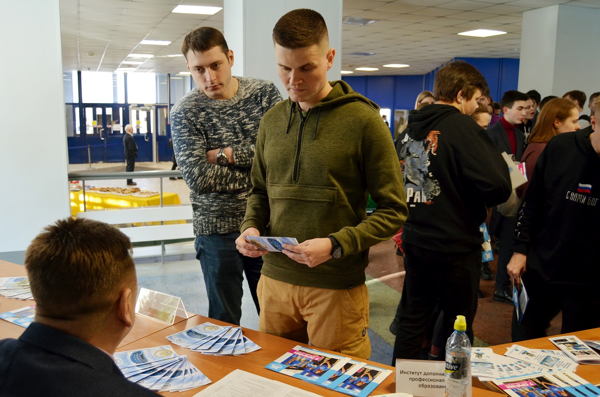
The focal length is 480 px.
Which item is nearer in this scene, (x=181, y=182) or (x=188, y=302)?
(x=188, y=302)

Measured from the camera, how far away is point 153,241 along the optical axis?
555 centimetres

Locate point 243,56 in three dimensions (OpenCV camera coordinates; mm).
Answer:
(-545, -1359, 4574)

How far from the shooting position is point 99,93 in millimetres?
20156

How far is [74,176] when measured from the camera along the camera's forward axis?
4312 mm

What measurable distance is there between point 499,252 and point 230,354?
3.32m

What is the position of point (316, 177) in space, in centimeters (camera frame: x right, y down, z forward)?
(5, -7, 156)

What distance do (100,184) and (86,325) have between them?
13.3m

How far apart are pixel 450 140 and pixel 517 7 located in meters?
6.92

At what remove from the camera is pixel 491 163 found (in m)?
2.21

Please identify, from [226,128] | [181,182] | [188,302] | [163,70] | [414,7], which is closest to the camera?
[226,128]

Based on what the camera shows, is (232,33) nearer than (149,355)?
No

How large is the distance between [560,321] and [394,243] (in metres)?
2.59

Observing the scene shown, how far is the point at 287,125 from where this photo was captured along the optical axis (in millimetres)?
1680

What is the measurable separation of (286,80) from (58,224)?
86 centimetres

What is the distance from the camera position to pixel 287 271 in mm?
1636

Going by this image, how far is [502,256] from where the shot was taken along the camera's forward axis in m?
4.15

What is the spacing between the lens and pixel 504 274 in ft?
13.6

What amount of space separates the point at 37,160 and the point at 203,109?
9.11 feet

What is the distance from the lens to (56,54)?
4148 millimetres

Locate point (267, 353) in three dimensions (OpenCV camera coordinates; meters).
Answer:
(-0.11, 0.51, 1.59)

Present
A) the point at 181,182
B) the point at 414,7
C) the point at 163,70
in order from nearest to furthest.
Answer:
the point at 414,7 < the point at 181,182 < the point at 163,70

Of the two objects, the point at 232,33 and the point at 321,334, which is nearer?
the point at 321,334
